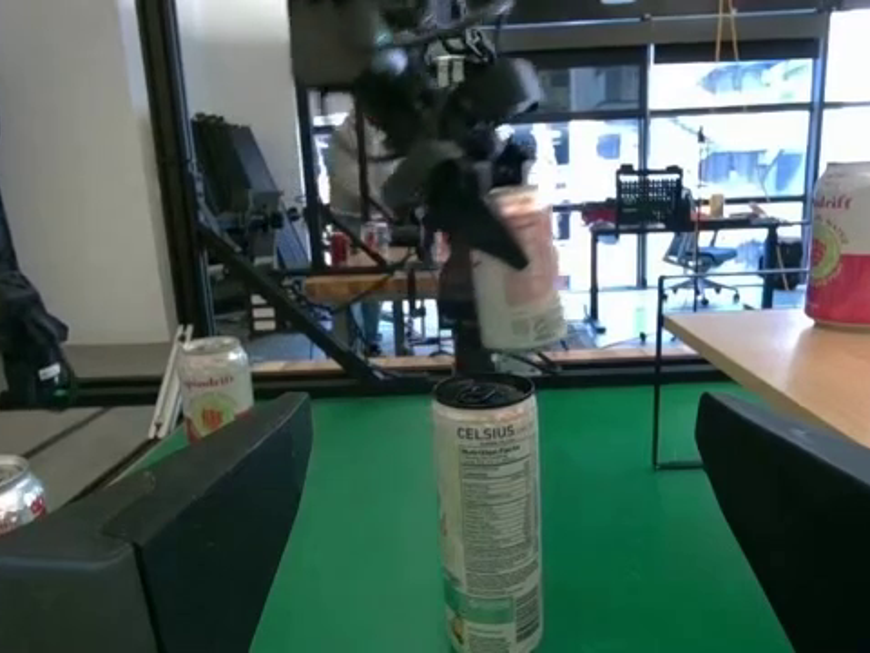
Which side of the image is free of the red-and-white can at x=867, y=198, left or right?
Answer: left
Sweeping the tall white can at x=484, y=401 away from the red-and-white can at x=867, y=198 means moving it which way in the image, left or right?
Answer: left
